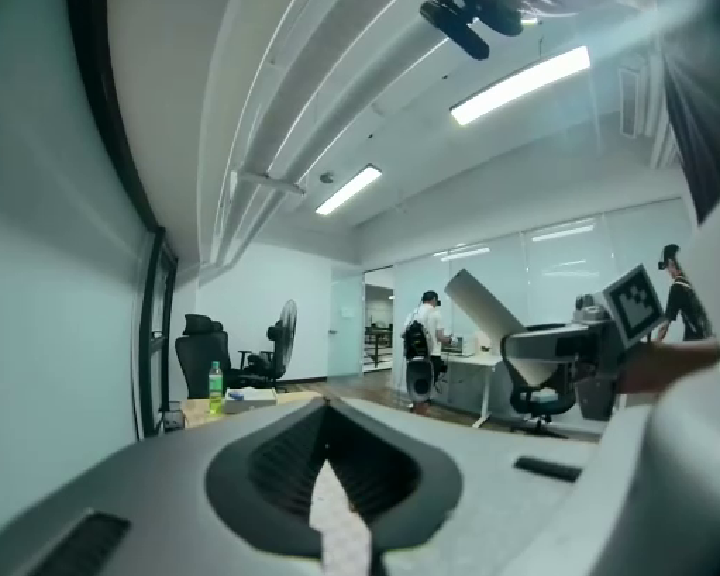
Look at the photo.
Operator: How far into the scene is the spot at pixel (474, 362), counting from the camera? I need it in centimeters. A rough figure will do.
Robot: Close to 226 cm.
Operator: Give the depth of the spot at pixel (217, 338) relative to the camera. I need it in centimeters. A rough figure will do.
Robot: Maybe 163 cm.
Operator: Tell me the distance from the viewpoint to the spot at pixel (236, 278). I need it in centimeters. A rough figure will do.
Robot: Close to 294 cm.
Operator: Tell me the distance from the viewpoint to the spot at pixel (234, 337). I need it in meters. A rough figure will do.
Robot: That's 2.82 m.
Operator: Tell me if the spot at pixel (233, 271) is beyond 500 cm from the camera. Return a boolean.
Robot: False
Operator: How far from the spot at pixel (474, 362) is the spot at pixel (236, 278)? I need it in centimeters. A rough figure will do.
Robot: Best guess: 346 cm.
